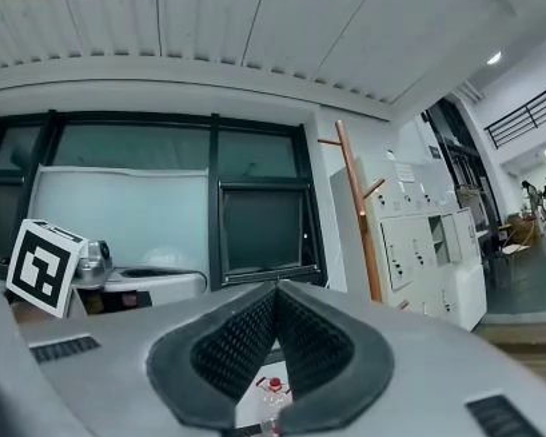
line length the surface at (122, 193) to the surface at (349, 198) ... 1.8 metres.
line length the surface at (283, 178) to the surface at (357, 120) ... 1.2 metres.
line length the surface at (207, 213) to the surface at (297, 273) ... 0.9 metres.
